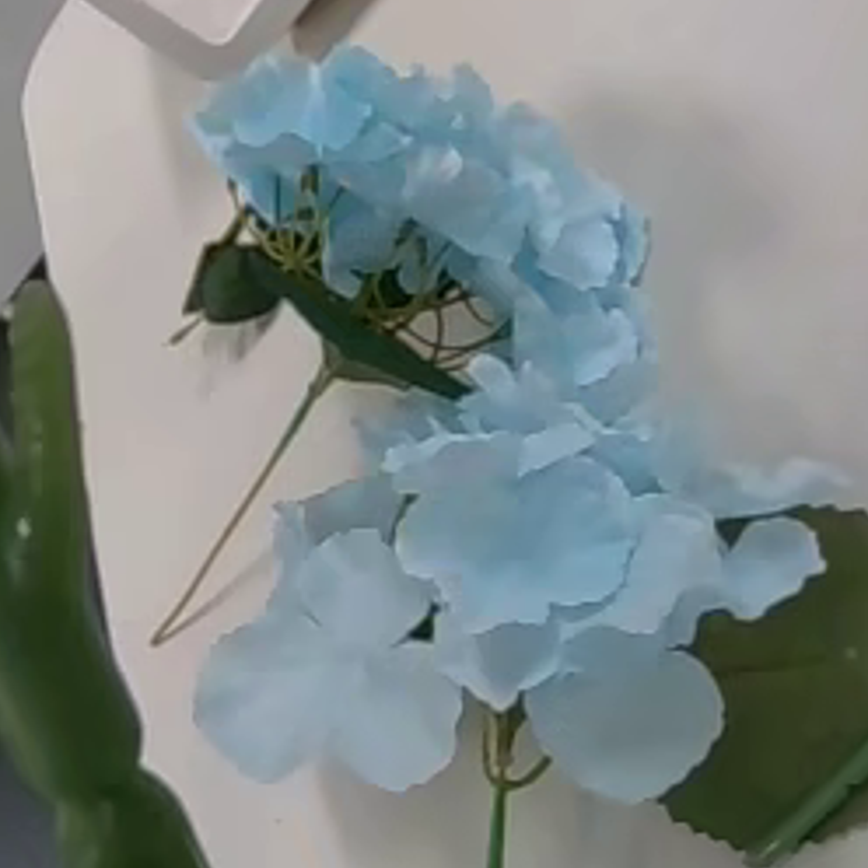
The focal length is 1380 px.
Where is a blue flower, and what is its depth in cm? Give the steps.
Pixel: (337, 652)
Edges: (253, 777), (431, 598)
Apparent size = √((431 - 253)² + (777 - 598)²) = 252 px
Real size ≈ 5.8 cm
Depth = focal length × real size / apparent size = 1380 × 5.8 / 252 = 31.8 cm
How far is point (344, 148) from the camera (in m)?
0.390
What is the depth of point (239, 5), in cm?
69.8
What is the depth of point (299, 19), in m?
0.681
